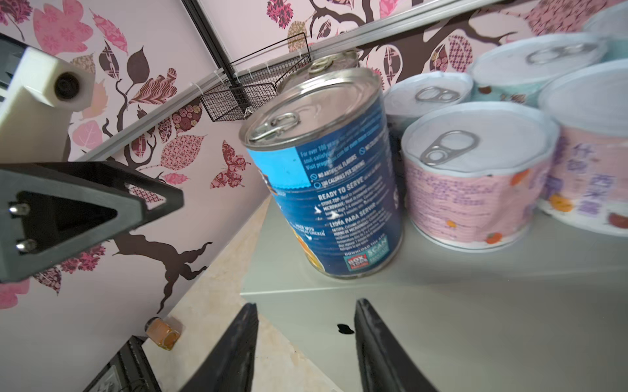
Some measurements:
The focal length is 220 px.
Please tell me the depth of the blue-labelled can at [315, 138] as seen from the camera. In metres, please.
approx. 0.100 m
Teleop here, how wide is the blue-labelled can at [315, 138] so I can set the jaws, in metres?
approx. 0.071 m
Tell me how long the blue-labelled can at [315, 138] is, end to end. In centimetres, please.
approx. 13.2 cm
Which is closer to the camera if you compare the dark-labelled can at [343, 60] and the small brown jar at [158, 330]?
the dark-labelled can
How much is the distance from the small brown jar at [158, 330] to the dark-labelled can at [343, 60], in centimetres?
approx. 74.7 cm
